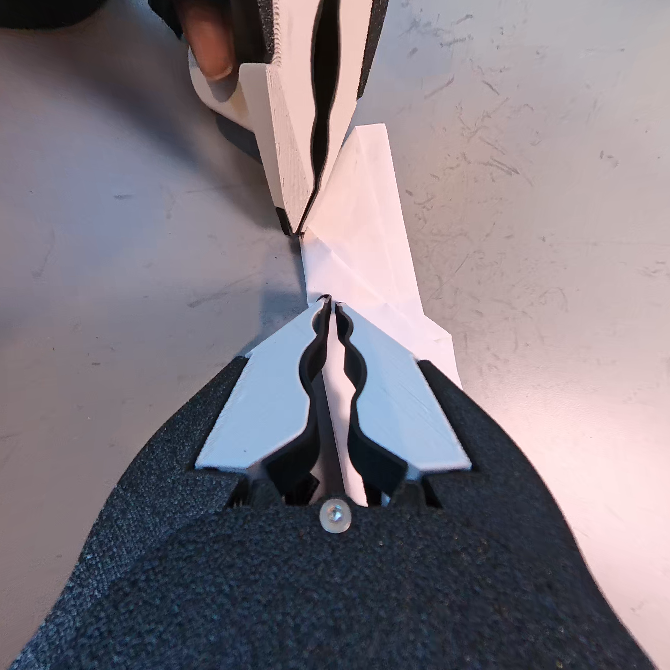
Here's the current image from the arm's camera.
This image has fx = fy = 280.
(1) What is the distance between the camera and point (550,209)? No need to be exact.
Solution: 19 centimeters.
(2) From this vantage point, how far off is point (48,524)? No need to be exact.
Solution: 12 centimeters.
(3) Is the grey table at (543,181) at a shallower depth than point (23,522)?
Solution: No.
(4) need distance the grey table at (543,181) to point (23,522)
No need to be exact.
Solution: 34 centimeters.
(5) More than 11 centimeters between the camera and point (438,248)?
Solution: Yes.
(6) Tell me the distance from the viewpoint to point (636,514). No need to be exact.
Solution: 17 centimeters.
